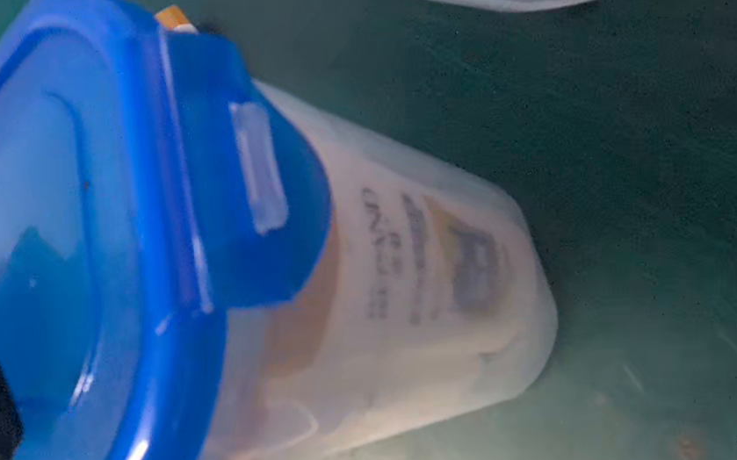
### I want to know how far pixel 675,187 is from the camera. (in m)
Around 0.179 m.

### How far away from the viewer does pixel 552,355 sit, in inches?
Roughly 7.4 in from the viewpoint.

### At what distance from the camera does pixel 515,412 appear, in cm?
It's 19.2 cm away.

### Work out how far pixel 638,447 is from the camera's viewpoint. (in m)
Looks like 0.177 m.

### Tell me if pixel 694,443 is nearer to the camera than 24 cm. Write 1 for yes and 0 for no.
1

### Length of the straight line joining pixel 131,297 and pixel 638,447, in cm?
14.8 cm

